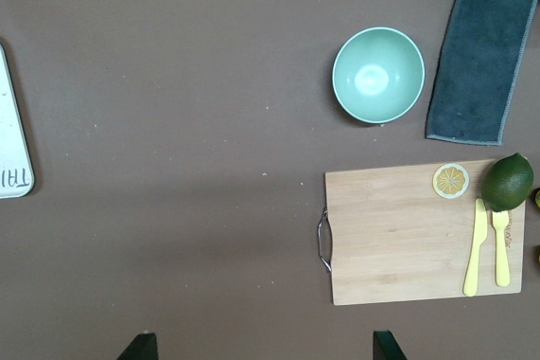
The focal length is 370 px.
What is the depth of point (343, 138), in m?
0.60
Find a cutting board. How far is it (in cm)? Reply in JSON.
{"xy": [403, 238], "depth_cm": 62.1}
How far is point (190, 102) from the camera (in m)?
0.59
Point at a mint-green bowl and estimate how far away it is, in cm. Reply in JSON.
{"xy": [379, 67], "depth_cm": 56.3}
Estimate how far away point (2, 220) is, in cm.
64.0
